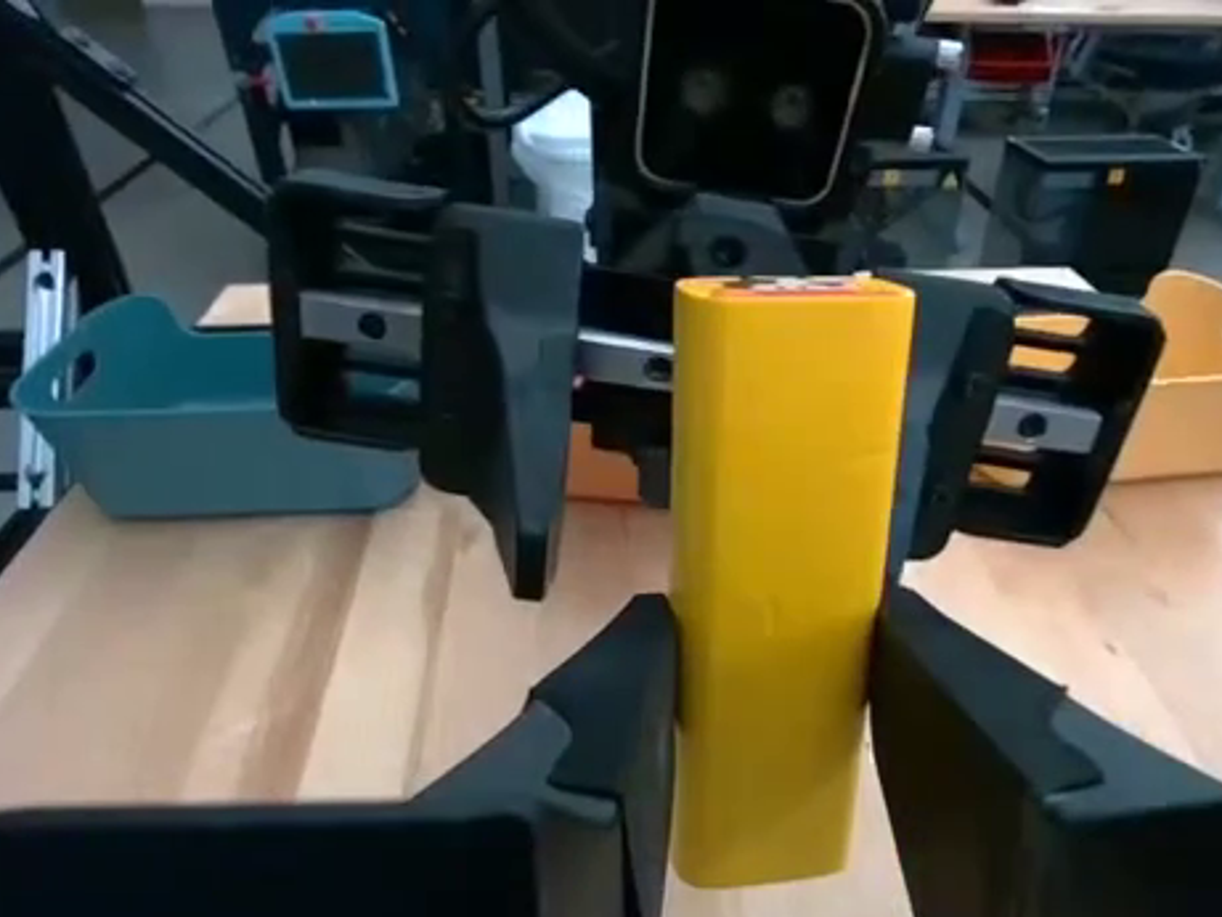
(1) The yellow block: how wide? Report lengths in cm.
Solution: About 2.3 cm
